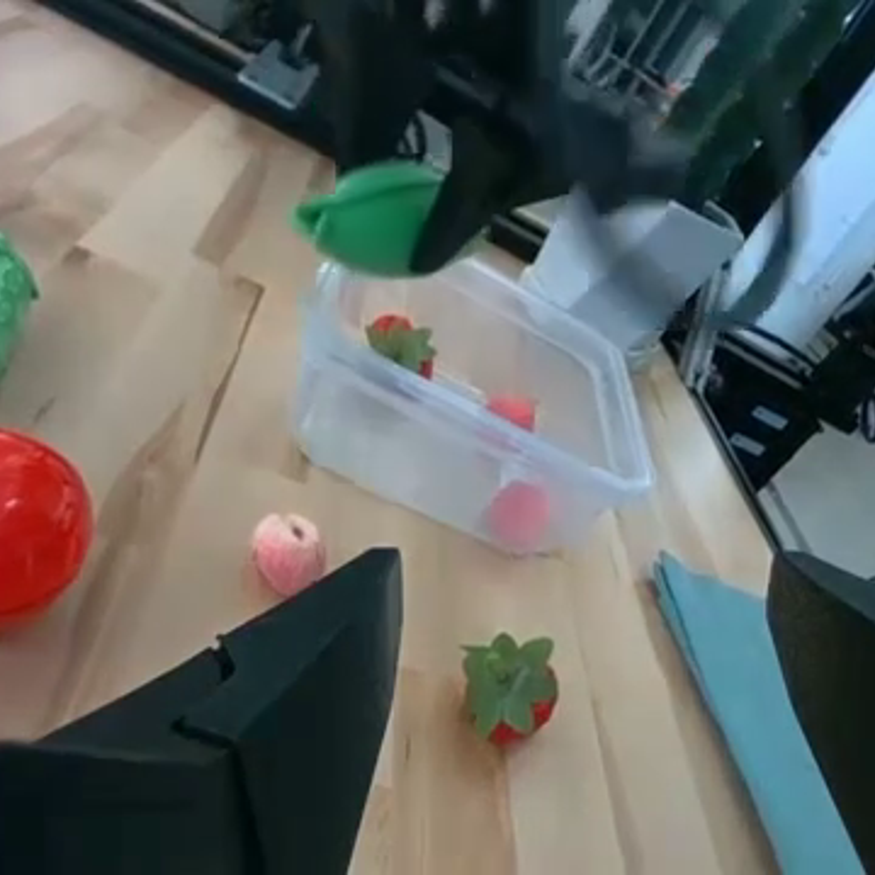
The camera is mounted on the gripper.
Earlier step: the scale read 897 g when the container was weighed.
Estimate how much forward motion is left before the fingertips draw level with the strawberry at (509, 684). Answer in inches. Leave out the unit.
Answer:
5.5
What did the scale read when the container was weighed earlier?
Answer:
The scale read 897 g.
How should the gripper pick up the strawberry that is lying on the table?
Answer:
Close the jaws gently around its sides so that it isn't squashed and its leaves aren't pulled off.
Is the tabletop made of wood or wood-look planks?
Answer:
Yes, the tabletop has a wood-plank look.
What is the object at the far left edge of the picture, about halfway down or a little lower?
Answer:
It is a shiny, rounded red object, only partly in view.
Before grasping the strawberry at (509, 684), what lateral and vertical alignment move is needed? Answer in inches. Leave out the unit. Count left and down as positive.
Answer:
0.5, 4.8
